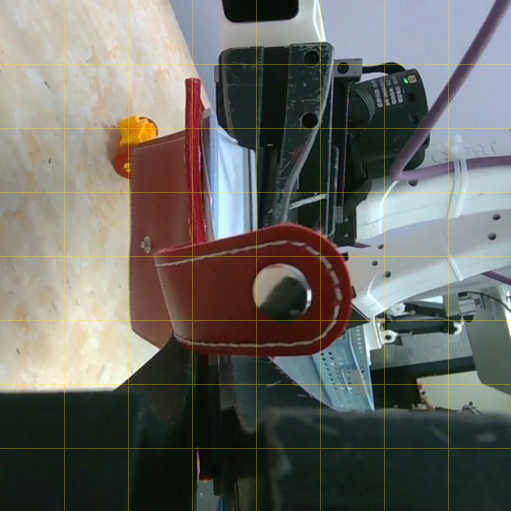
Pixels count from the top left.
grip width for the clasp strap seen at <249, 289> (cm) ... 2.2
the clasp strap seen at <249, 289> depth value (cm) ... 8.0
